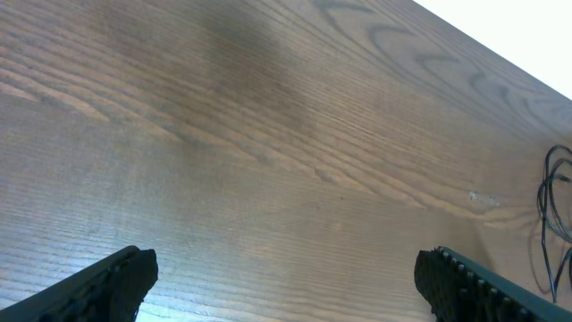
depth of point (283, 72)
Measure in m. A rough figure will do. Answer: 0.38 m
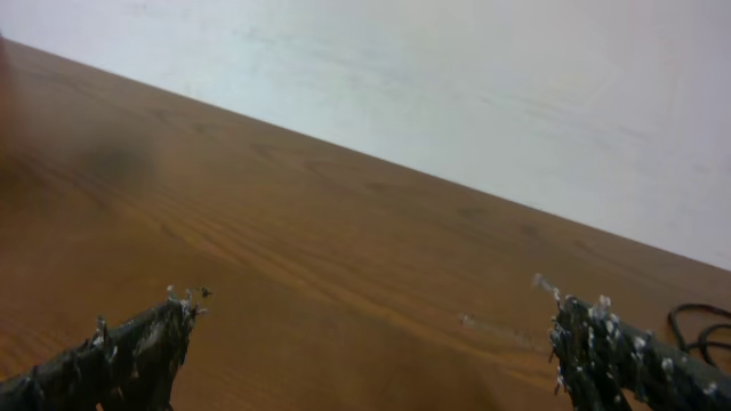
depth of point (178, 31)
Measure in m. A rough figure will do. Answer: 0.66 m
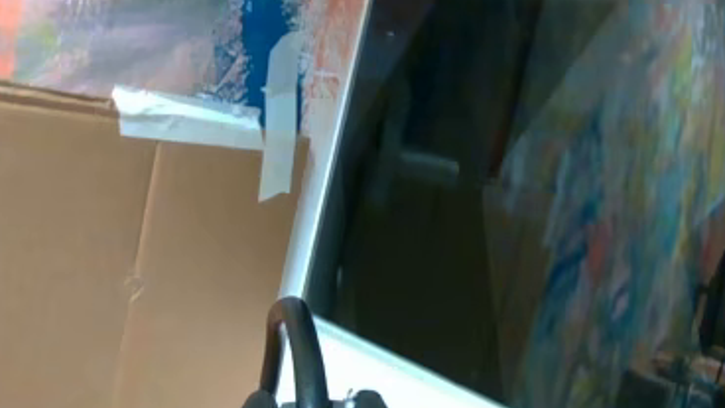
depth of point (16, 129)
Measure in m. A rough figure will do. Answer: 0.50 m
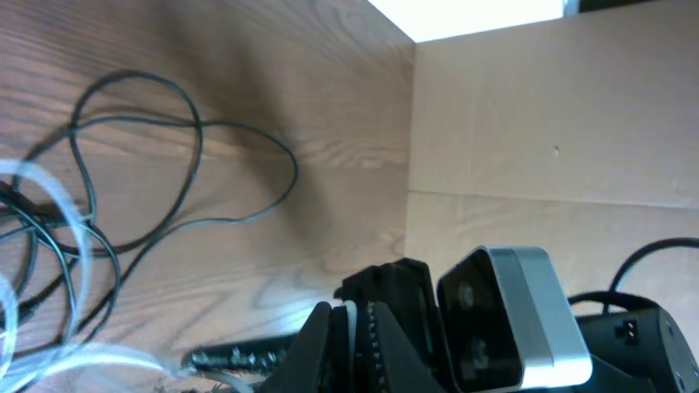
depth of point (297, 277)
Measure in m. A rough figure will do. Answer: 0.61 m
